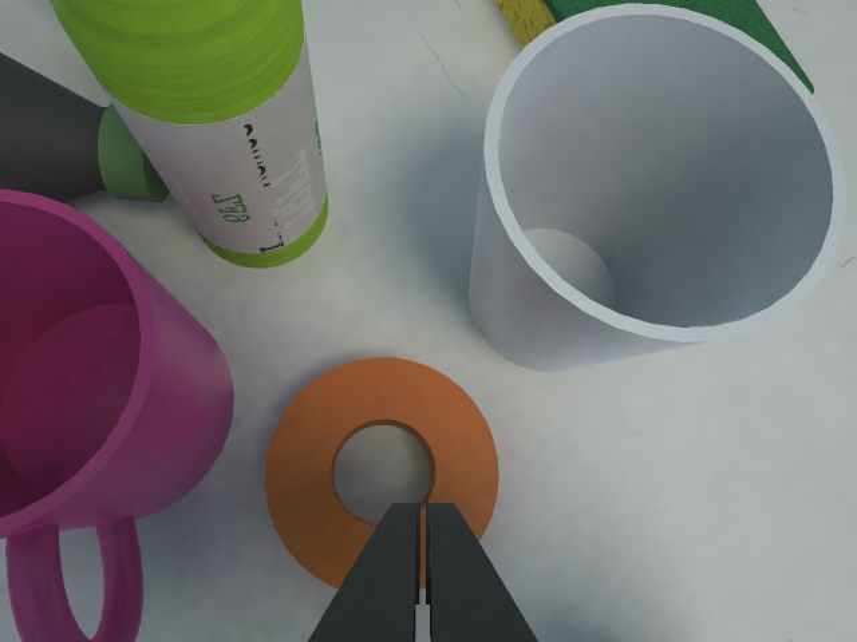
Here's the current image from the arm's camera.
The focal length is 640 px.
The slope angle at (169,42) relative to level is 70°.
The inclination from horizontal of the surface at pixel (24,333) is 90°.
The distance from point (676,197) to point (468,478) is 106 millimetres.
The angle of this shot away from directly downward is 16°.
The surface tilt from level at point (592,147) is 83°.
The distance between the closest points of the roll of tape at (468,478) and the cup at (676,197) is 20 millimetres.
